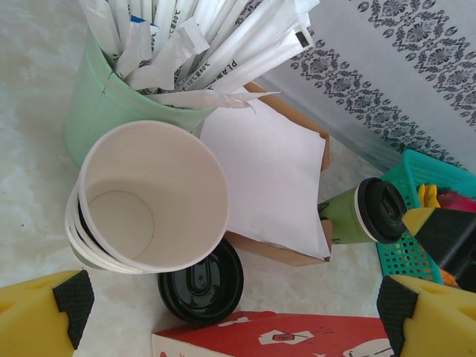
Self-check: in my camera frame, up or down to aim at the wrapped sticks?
up
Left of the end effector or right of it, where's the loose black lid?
left
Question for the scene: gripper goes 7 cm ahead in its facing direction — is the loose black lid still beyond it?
yep
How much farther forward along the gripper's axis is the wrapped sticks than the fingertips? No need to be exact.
about 8 cm
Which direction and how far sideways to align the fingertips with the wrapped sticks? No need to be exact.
left 2 cm
